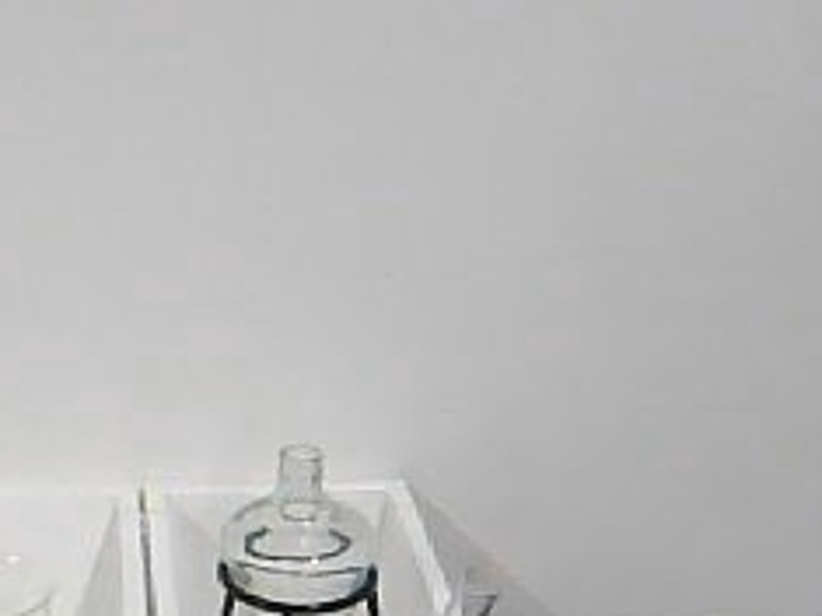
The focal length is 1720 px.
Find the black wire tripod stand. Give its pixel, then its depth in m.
(292, 603), 0.868 m
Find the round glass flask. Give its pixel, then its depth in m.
(306, 568), 0.902 m
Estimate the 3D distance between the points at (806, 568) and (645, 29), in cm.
35.1
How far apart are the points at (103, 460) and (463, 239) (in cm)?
23.9
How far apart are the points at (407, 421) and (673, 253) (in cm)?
17.4
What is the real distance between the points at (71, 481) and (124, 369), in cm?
7.4
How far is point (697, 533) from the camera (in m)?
1.036
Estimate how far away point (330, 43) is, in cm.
90.6
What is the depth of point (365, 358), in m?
0.981
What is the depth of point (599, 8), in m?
0.909
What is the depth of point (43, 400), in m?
0.981
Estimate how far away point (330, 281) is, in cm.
96.1
